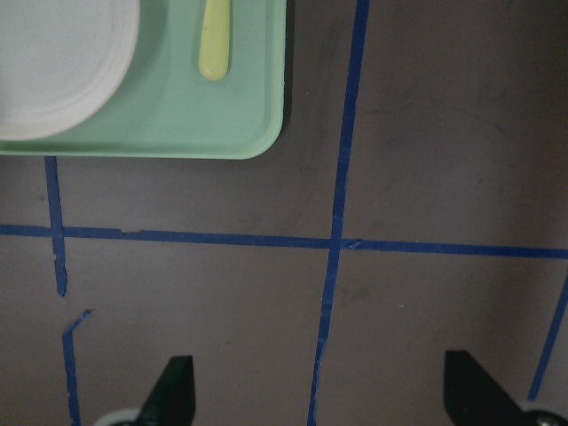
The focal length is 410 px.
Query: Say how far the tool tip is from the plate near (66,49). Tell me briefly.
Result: Approximately 29.2 centimetres.
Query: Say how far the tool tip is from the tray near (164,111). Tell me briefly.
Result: Approximately 24.2 centimetres.
